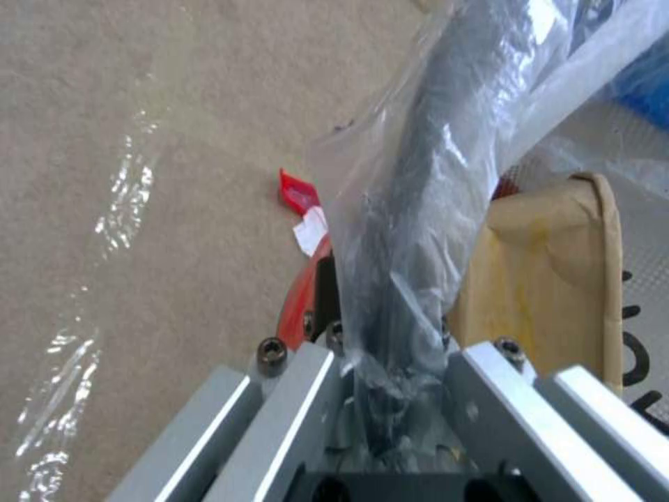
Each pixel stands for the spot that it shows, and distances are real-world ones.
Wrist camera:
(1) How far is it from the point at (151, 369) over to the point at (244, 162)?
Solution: approx 24.6 centimeters
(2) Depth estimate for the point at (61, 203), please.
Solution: It's roughly 36.0 centimeters from the lens.
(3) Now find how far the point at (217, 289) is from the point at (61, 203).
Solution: About 17.5 centimeters apart.
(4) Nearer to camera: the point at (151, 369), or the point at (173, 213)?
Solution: The point at (151, 369) is in front.
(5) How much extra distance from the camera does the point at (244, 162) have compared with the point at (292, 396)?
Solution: Approximately 42.1 centimeters.
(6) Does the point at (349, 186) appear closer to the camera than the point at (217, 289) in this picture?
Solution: yes
